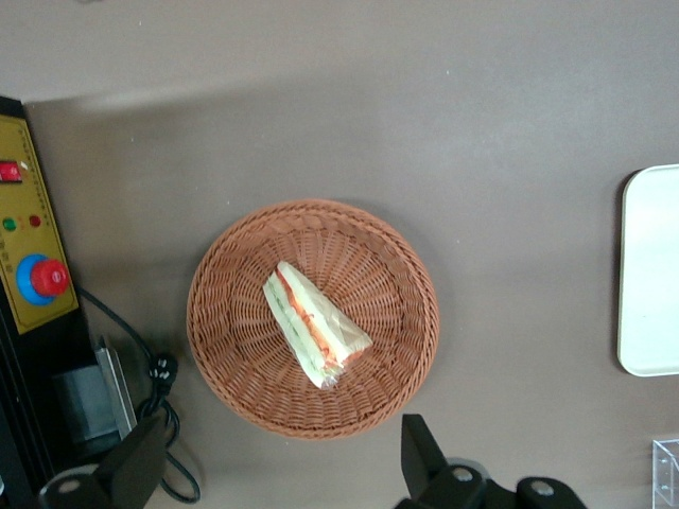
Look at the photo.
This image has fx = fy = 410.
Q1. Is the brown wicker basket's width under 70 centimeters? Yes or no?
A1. Yes

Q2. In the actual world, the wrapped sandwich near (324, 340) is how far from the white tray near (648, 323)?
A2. The distance is about 41.0 centimeters.

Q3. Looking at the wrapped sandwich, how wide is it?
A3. I'd say 6.8 centimeters.

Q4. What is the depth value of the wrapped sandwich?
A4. It's about 45.4 centimeters away.

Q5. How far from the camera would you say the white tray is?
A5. 51.4 centimeters from the camera.

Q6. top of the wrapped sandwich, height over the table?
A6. It reaches 8.4 centimeters.

